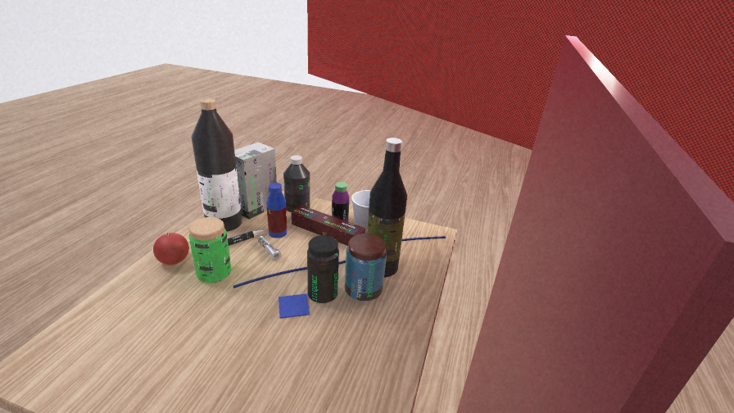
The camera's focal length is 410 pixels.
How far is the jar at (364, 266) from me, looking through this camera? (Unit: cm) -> Roughly 77.1 cm
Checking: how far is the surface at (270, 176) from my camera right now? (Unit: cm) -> Roughly 106.0 cm
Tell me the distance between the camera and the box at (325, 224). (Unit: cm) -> Roughly 98.7 cm
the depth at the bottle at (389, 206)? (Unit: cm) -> Roughly 79.8 cm
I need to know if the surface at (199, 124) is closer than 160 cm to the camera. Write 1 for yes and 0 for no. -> 1
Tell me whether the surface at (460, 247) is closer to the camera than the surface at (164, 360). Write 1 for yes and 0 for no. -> 0
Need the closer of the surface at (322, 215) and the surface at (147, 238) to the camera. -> The surface at (322, 215)
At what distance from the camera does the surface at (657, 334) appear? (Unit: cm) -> Roughly 21.6 cm
